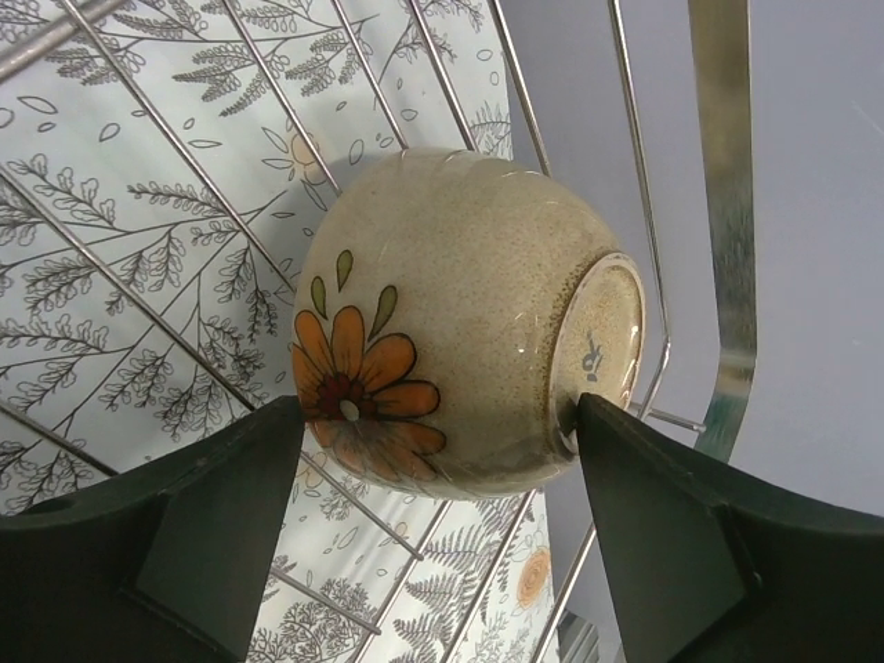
closest between the dish rack and the speckled bowl ... the speckled bowl
true width of the speckled bowl ... 9.7 centimetres
depth of the orange flower located at (361, 404) ... 13.0 centimetres
